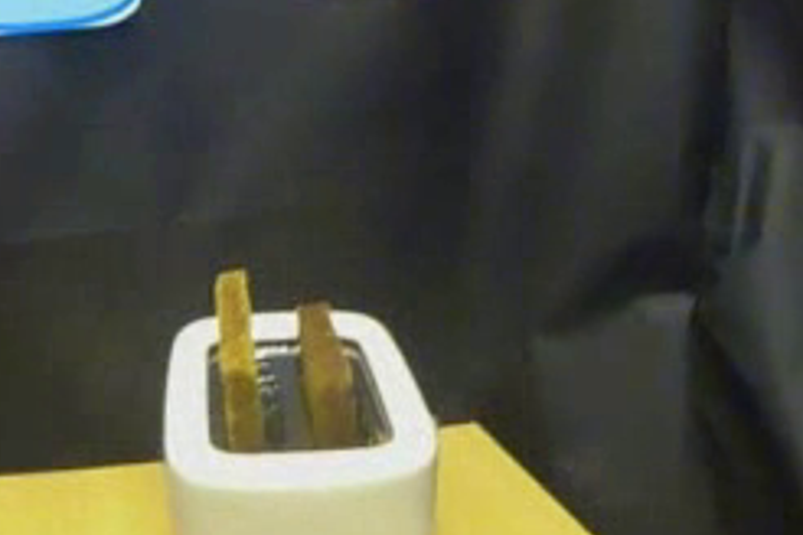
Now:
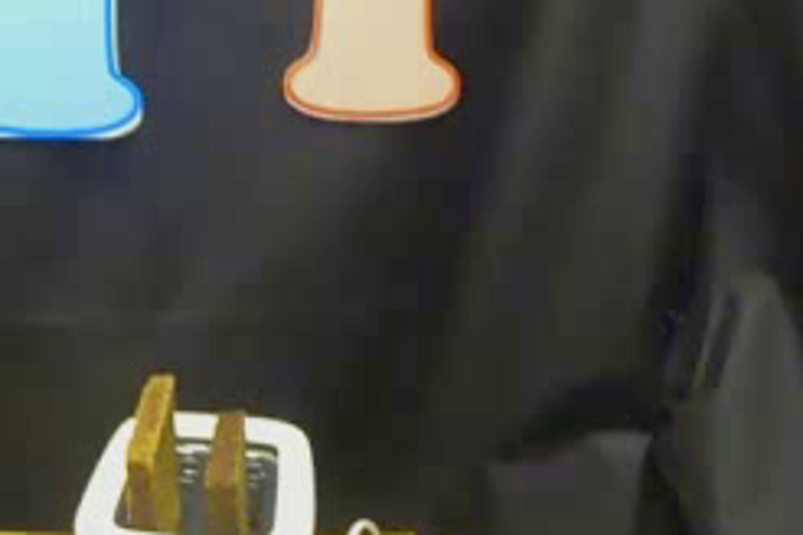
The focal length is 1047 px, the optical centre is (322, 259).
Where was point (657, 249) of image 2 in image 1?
[686, 109]
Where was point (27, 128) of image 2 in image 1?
[15, 23]
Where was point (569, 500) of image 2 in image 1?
[619, 372]
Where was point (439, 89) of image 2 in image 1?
out of view
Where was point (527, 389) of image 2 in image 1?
[565, 264]
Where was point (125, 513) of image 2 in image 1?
[221, 433]
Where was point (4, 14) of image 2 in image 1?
out of view
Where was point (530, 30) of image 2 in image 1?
out of view
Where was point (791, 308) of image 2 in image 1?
out of view
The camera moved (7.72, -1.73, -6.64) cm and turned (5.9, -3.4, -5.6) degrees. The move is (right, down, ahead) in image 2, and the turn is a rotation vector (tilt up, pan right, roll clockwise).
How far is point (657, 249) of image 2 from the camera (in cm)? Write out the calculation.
Same point in image 1: (686, 109)
Lens distortion: too large to triangulate
Depth ≈ 97.2 cm
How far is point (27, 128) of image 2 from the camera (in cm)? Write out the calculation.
Same point in image 1: (15, 23)
Lens distortion: too large to triangulate
Depth ≈ 86.3 cm
